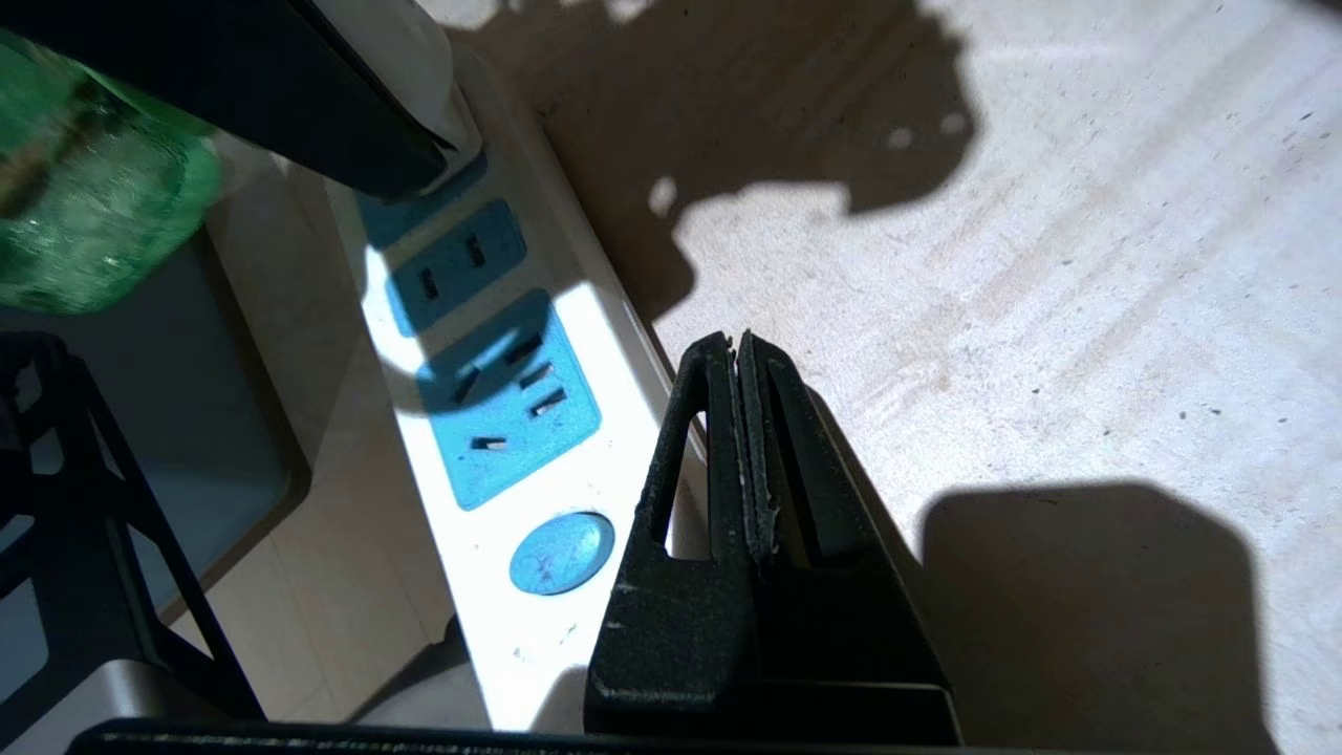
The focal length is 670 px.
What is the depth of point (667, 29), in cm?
17.9
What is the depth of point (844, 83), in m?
0.15
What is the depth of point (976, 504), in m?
0.12
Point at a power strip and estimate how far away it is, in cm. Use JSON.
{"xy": [528, 386], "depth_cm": 13.8}
